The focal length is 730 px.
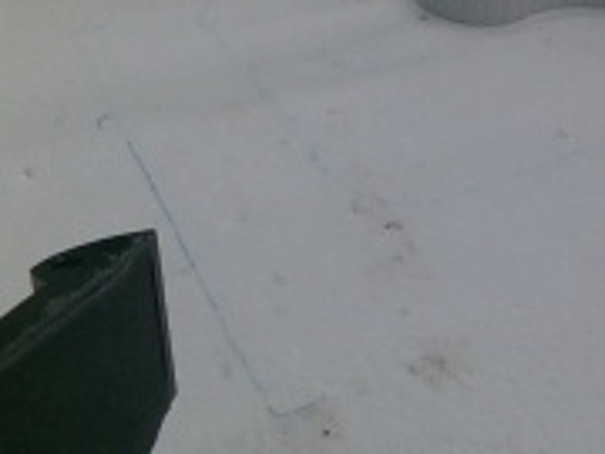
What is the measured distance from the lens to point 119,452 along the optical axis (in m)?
0.08

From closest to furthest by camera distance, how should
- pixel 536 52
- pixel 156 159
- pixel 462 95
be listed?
pixel 156 159, pixel 462 95, pixel 536 52

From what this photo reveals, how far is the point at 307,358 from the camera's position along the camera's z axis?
0.20 m

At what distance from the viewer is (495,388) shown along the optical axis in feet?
0.61

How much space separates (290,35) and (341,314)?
0.16m

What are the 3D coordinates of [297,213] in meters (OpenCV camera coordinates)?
(-0.001, -0.004, 0.239)

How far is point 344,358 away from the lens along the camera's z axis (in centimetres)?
19.6

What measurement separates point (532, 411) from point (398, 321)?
0.148ft

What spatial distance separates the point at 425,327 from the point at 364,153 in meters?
0.08

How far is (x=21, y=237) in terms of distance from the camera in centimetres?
23.6

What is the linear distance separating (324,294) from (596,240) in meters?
0.09

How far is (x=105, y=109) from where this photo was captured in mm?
285

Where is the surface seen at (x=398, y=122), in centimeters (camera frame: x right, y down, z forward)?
(3.6, -3.9, 27.3)

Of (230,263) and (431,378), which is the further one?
(230,263)

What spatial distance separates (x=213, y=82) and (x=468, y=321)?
5.85 inches

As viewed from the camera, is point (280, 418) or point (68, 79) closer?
point (280, 418)

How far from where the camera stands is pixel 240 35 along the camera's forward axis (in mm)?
323

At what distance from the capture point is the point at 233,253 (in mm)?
227

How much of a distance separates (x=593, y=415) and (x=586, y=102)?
0.15 metres

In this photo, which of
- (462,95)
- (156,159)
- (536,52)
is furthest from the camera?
(536,52)

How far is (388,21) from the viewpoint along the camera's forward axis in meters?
0.33

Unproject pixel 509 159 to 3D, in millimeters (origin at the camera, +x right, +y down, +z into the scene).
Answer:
(74, -24, 255)

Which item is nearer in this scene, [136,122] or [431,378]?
[431,378]
